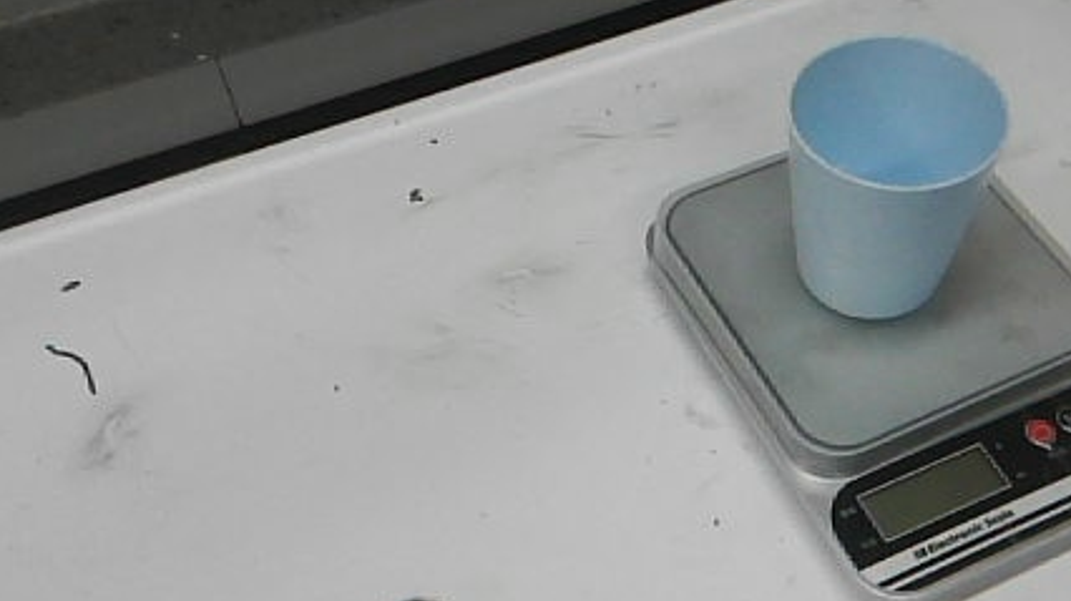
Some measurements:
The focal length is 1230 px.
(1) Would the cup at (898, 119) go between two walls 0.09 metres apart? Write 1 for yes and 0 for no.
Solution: 1
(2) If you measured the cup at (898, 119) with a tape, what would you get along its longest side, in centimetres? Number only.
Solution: 9.8
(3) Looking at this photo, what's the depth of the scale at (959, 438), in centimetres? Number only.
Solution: 45.7
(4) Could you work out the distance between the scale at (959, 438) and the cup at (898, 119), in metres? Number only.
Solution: 0.120
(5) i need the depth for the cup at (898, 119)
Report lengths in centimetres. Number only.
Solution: 45.6
